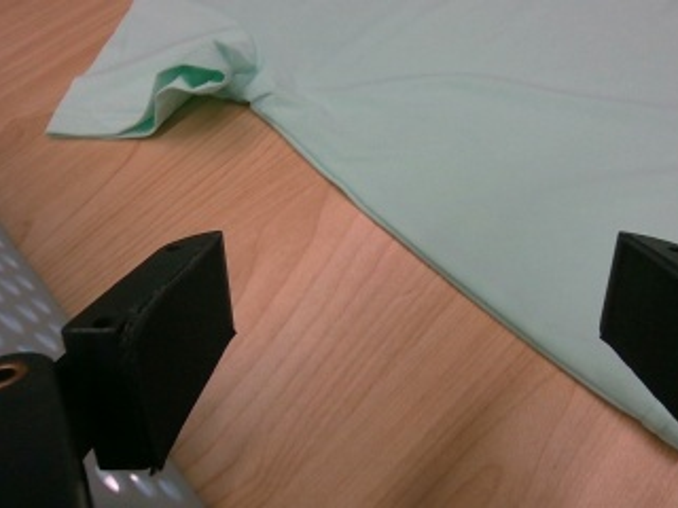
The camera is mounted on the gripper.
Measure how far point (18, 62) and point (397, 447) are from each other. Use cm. Looks like 32.6cm.
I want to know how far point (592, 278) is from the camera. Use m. It's about 0.169m away.
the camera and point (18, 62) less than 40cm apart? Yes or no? Yes
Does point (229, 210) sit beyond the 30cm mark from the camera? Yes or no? No
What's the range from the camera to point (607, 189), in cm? I'd estimate 18.7cm.
